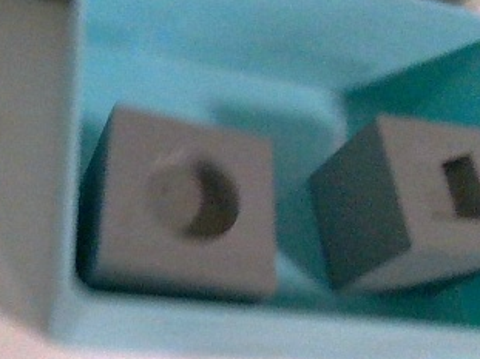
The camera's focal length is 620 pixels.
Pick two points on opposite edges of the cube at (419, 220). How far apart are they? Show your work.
True span ~ 10.7 cm
Opposite edges: (397, 115), (432, 281)
Span in pixels = sqrt((432 - 397)**2 + (281 - 115)**2) = 170 px
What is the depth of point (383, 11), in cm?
40.9
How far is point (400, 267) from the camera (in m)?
0.368
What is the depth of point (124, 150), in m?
0.307
